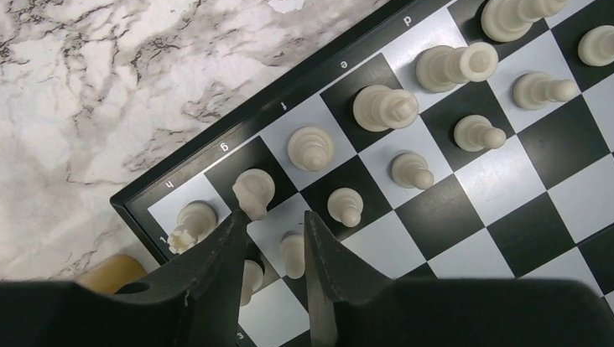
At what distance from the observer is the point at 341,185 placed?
168 mm

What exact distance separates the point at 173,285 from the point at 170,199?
0.10 metres

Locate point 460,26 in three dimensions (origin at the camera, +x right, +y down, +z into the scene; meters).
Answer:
(0.064, -0.062, 0.154)

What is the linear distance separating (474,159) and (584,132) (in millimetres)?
49

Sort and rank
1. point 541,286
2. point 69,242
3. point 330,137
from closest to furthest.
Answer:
1. point 541,286
2. point 330,137
3. point 69,242

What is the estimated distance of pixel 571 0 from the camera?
0.501 feet

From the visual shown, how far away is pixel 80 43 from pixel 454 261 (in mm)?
207

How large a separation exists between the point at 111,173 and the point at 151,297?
14.0 cm

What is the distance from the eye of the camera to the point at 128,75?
0.17 m

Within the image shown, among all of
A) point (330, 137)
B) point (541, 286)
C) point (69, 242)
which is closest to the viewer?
point (541, 286)

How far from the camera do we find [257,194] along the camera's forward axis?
15.8 centimetres

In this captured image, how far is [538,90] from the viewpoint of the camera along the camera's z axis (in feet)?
0.49

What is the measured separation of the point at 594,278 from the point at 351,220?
0.418ft

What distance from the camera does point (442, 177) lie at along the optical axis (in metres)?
0.17

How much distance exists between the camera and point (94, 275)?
0.568 ft

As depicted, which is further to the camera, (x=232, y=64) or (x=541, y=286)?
(x=232, y=64)

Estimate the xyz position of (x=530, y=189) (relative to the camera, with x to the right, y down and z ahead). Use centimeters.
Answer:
(10.3, 0.8, 17.1)

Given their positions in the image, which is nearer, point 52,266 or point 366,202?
point 366,202

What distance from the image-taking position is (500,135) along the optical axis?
140mm

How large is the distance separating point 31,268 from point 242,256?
0.14 metres

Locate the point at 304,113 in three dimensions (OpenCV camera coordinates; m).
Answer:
(-0.001, -0.026, 0.160)

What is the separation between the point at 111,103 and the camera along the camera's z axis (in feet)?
0.57
